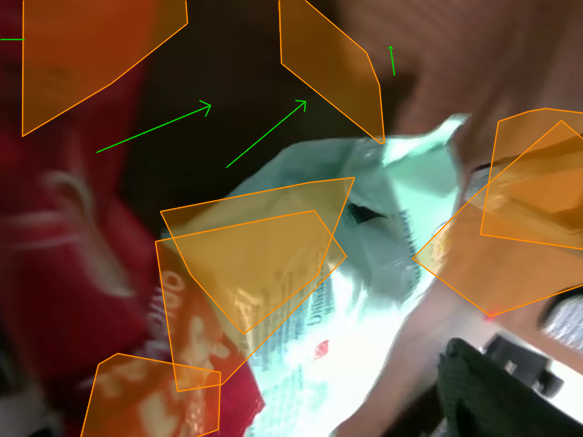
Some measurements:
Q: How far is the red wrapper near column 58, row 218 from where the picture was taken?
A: 6.3 centimeters
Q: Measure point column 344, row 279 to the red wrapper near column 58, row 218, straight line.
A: 7.5 centimeters
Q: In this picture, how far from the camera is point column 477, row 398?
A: 7.4 centimeters
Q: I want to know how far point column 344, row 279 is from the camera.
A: 11.4 centimeters
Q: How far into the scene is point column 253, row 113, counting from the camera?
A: 9.7 centimeters
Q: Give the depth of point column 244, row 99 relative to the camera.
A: 9.4 centimeters
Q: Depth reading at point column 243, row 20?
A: 8.5 centimeters
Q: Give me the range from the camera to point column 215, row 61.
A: 8.5 centimeters
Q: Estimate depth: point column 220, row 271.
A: 9.1 centimeters
